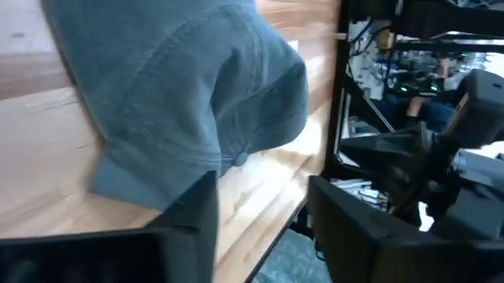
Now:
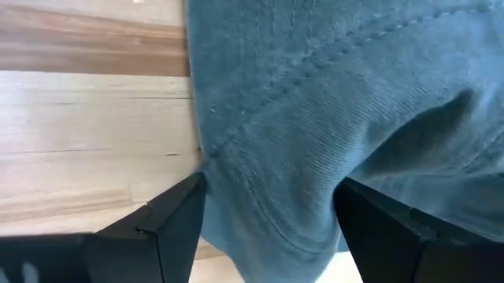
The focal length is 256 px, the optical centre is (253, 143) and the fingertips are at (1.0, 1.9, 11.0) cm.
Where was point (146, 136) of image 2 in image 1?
[57, 138]
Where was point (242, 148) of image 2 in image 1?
[138, 118]
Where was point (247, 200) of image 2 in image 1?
[154, 148]
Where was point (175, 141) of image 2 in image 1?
[79, 136]
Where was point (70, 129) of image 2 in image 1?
out of view
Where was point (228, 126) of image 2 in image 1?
[122, 108]
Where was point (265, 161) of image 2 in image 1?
[157, 118]
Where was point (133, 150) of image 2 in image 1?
[49, 152]
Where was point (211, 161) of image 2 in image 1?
[114, 140]
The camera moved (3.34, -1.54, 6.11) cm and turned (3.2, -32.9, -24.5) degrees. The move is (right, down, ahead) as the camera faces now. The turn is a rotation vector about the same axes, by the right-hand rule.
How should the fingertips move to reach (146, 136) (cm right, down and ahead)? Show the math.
Same point in image 1: (57, 138)
Lens distortion: small
Without the rotation = (57, 138) rotated by (-3.2, 32.9, 24.5) degrees = (242, 115)
Shift in x = 242 - 146 = 96 px
Pixels from centre = 242 - 253 = -11 px
Depth = (focal length * move right - pixels from centre * move ahead) / shift = (256 * 3.34 - (-11) * 6.11) / 96 = (855.04 - (-67.21)) / 96 = 922.25 / 96 = 9.6 cm
Right of the camera = (x - centre x) * depth / focal length = (146 - 253) * 9.6 / 256 = -4.0 cm
Down from the camera = (y - centre y) * depth / focal length = (136 - 143) * 9.6 / 256 = -0.3 cm
Offset = (right, down, depth) - fingertips = (-4.0, -0.3, 9.6) - (1.0, 1.9, 11.0) = (-5.0, -2.2, -1.4) cm
Between the fingers? no
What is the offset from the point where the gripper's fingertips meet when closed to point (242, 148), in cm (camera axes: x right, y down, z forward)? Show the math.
Same point in image 1: (138, 118)
Lens distortion: small
Without the rotation = (138, 118) rotated by (-3.2, 32.9, 24.5) degrees = (304, 122)
Shift in x = 304 - 242 = 62 px
Pixels from centre = 304 - 253 = 51 px
Depth = (focal length * move right - pixels from centre * move ahead) / shift = (256 * 3.34 - 51 * 6.11) / 62 = (855.04 - 311.61) / 62 = 543.43 / 62 = 8.8 cm
Right of the camera = (x - centre x) * depth / focal length = (242 - 253) * 8.8 / 256 = -0.4 cm
Down from the camera = (y - centre y) * depth / focal length = (148 - 143) * 8.8 / 256 = 0.2 cm
Offset = (right, down, depth) - fingertips = (-0.4, 0.2, 8.8) - (1.0, 1.9, 11.0) = (-1.4, -1.7, -2.2) cm
Between the fingers? no
